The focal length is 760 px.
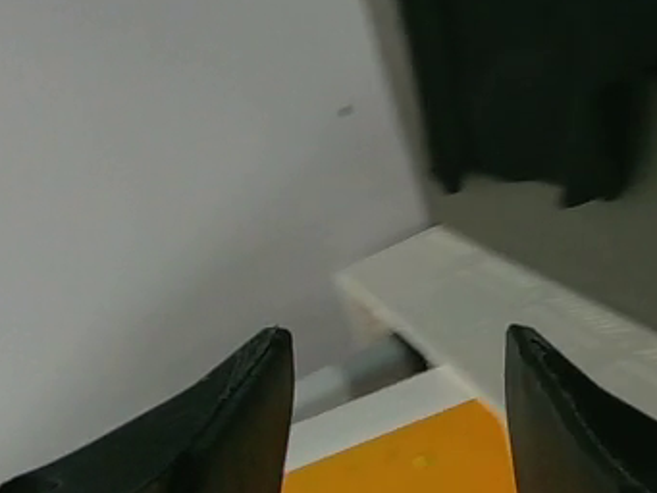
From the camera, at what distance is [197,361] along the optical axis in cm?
57.0

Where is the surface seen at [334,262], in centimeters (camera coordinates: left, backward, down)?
(-0.5, -58.6, 1.3)

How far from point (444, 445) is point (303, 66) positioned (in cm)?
28.5

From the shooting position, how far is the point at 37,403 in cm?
54.4

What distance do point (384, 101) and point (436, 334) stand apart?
21.0cm

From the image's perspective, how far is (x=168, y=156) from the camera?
1.729ft

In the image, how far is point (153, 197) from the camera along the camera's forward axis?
0.531 metres

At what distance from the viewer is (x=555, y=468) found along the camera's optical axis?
0.098m

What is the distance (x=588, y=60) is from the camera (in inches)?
12.37

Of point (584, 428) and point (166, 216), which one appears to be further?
point (166, 216)

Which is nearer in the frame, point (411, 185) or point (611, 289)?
point (611, 289)

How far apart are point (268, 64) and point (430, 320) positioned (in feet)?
0.712

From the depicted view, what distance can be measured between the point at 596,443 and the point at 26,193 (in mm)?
481

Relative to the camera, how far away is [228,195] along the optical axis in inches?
21.52

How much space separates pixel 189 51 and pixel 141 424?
0.445 meters

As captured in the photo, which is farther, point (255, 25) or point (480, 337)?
point (255, 25)

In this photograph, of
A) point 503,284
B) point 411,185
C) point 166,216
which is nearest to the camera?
point 503,284

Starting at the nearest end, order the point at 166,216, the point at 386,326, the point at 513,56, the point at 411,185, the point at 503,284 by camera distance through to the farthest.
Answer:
the point at 513,56, the point at 503,284, the point at 386,326, the point at 166,216, the point at 411,185

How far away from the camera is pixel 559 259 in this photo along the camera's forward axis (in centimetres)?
41.9

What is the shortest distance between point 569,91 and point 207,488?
0.964ft

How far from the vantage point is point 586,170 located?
0.330m

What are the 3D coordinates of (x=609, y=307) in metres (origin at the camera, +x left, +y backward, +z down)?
(-0.149, -0.388, 0.032)

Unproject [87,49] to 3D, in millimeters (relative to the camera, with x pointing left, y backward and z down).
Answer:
(153, -493, -126)
